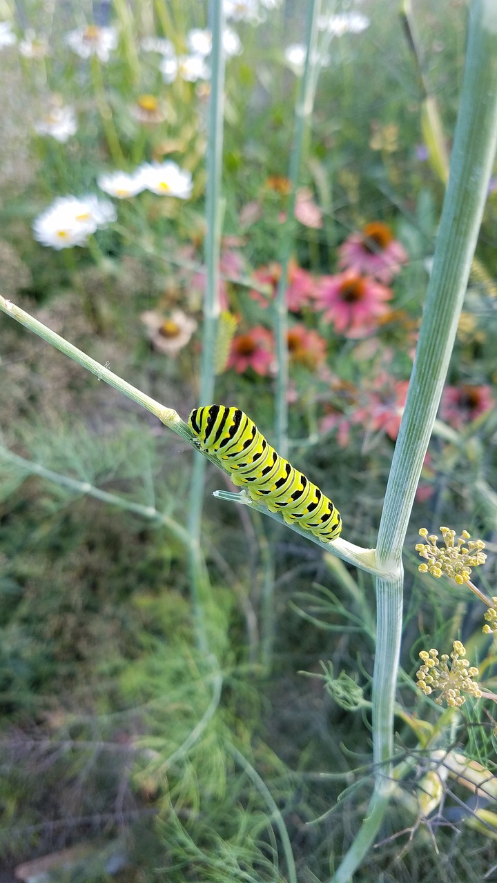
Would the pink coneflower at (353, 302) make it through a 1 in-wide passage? nope
